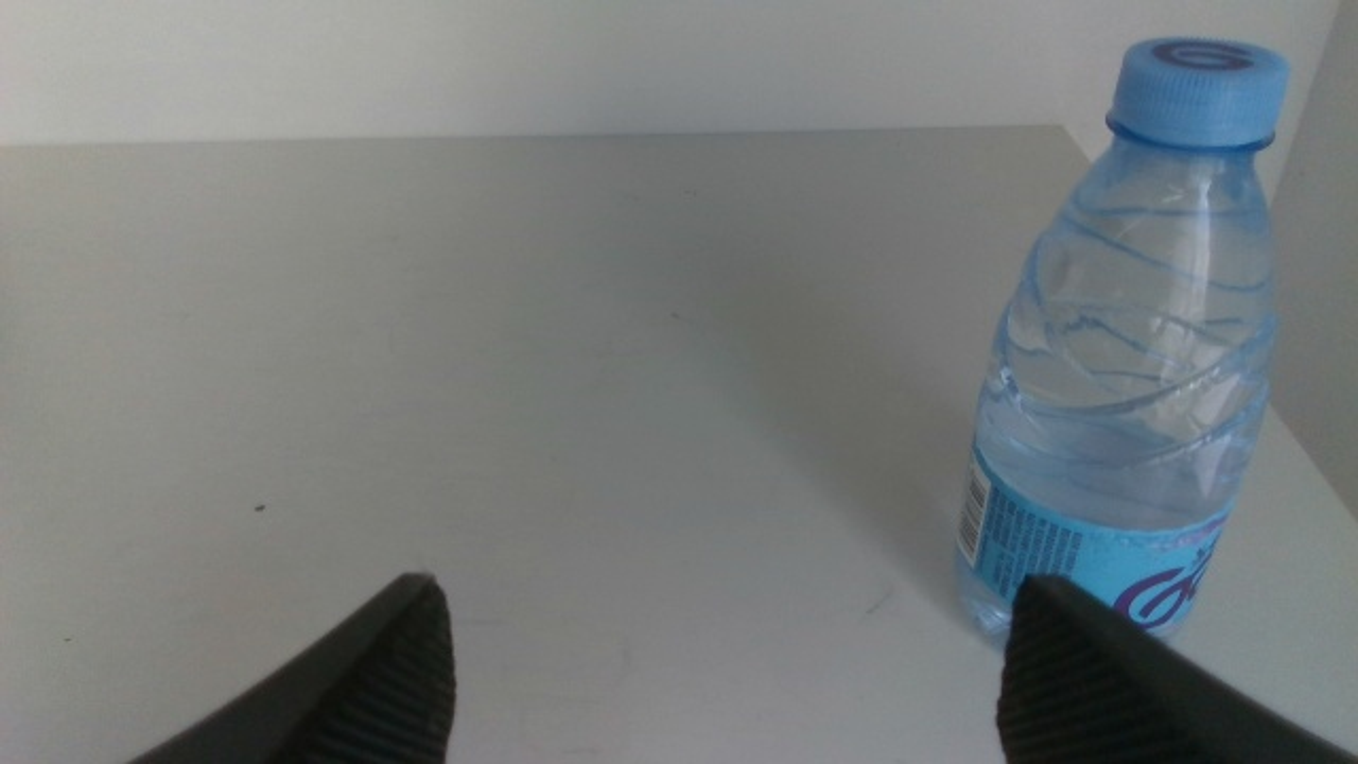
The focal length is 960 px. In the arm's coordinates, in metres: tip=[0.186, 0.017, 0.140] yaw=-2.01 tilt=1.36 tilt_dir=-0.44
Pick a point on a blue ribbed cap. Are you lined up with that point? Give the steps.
Blue ribbed cap: at (1199, 85)
Where the gripper would land if lowered straight down: below the picture
Offset right in the picture ≈ 0.095 m
Offset up in the picture ≈ 0.105 m
Picture right, in the arm's axes = (cos(yaw), sin(yaw)) = (cos(-2.01), sin(-2.01)) = (-0.425, -0.905)
Picture up, in the arm's axes = (-sin(yaw), cos(yaw)) = (0.905, -0.425)
Move = offset right · picture right + offset up · picture up = 0.095 · (-0.425, -0.905) + 0.105 · (0.905, -0.425) = (0.055, -0.131) m
Goal = tip + move = (0.186, 0.017) + (0.055, -0.131) = (0.241, -0.114) m
Length of the move = √(0.055² + (-0.131)²) = 0.142 m
Lined up (within 0.02 m)? 0.142 ≥ 0.02, so no
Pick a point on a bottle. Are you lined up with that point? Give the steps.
Bottle: at (1125, 391)
Where the gripper would land if lowered straight down: below the picture
Offset right in the picture ≈ 0.092 m
Offset up in the picture ≈ 0.098 m
Picture right, in the arm's axes = (cos(yaw), sin(yaw)) = (cos(-2.01), sin(-2.01)) = (-0.425, -0.905)
Picture up, in the arm's axes = (-sin(yaw), cos(yaw)) = (0.905, -0.425)
Move = offset right · picture right + offset up · picture up = 0.092 · (-0.425, -0.905) + 0.098 · (0.905, -0.425) = (0.050, -0.125) m
Goal = tip + move = (0.186, 0.017) + (0.050, -0.125) = (0.236, -0.108) m
Length of the move = √(0.050² + (-0.125)²) = 0.135 m
Lined up (within 0.02 m)? 0.135 ≥ 0.02, so no
